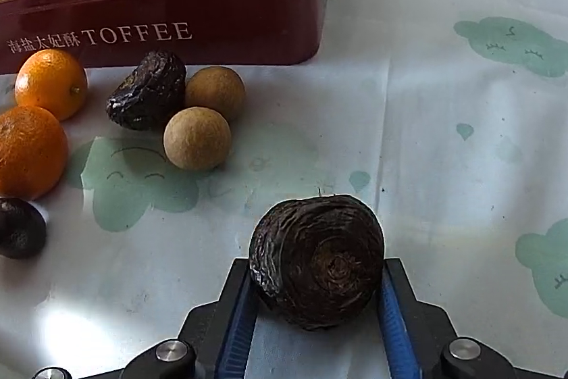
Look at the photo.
Q1. Viewing this image upside down (turned, not mirrored), which side of the large dark wrinkled fruit at (316,250) is the tan fruit at (196,135) on, right or left?
A1. right

Q2. Which direction, right or left, must x grow across the image so that the tan fruit at (196,135) gets a smaller x than the large dark wrinkled fruit at (316,250)?
A2. right

